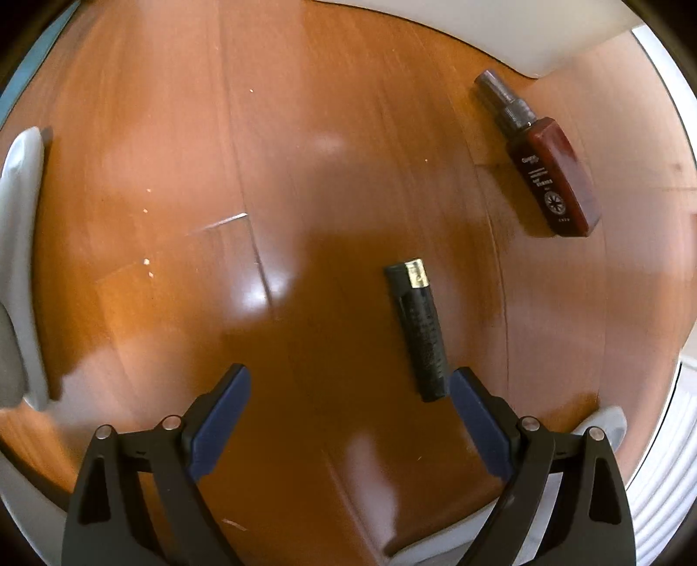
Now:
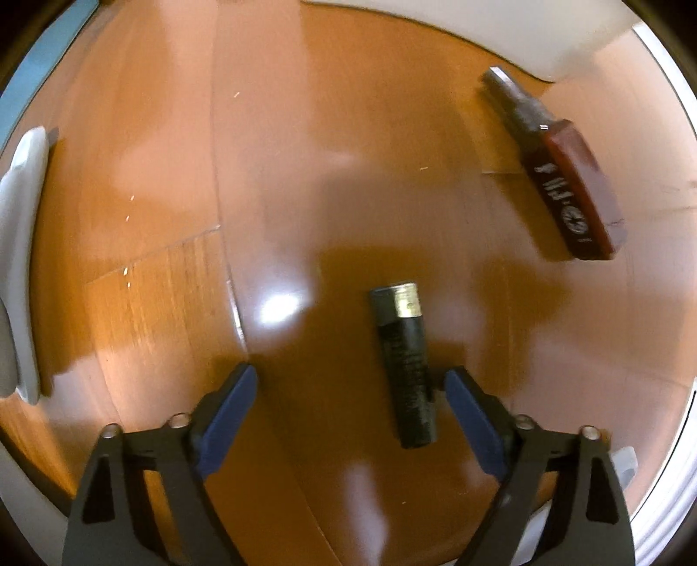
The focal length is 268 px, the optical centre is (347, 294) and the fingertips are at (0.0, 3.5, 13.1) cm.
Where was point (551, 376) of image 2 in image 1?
[539, 343]
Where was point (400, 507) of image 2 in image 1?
[418, 461]
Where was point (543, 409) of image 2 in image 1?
[534, 374]
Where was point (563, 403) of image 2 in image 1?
[551, 369]
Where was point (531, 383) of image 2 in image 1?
[522, 350]
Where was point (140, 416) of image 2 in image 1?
[167, 404]
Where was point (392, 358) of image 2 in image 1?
[410, 322]
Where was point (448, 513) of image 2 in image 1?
[458, 468]
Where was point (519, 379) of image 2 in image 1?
[512, 347]
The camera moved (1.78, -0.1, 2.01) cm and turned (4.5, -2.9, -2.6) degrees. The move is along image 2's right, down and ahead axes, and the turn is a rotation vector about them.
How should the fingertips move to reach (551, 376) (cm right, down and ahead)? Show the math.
In image 1: (539, 343)
Lens distortion: too large to triangulate
Depth ≈ 13.6 cm
Right of the camera ≈ 13.8 cm
Down from the camera ≈ 5.6 cm
From the fingertips = (right, down, depth) − fingertips = (13.8, 5.6, 13.6) − (0.0, 3.5, 13.1) = (13.8, 2.1, 0.5) cm
Between the fingers? no
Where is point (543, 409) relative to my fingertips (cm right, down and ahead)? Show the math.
In image 1: (534, 374)
Lens distortion: too large to triangulate
Depth ≈ 13.7 cm
Right of the camera ≈ 13.7 cm
Down from the camera ≈ 8.1 cm
From the fingertips = (right, down, depth) − fingertips = (13.7, 8.1, 13.7) − (0.0, 3.5, 13.1) = (13.7, 4.6, 0.6) cm
Between the fingers? no
